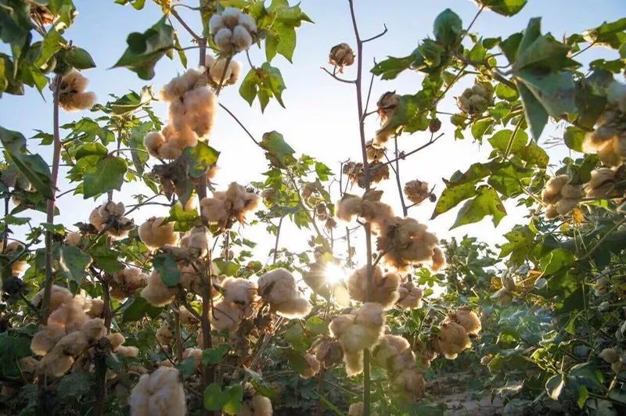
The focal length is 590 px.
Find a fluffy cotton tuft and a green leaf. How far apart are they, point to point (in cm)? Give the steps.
Fluffy cotton tuft: at (228, 206), depth ≈ 81.1 cm
Green leaf: at (147, 49), depth ≈ 76.6 cm
Difference across the image ≈ 22.5 cm
Depth difference = 81.1 - 76.6 = 4.5 cm
Distance = sqrt(difference across the image^2 + depth difference^2) = sqrt(22.5^2 + 4.5^2) = 22.9 cm
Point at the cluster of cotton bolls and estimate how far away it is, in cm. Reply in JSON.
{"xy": [393, 232], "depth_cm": 78.3}
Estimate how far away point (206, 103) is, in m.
0.782
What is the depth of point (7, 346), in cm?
94.8
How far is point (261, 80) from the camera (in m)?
1.008
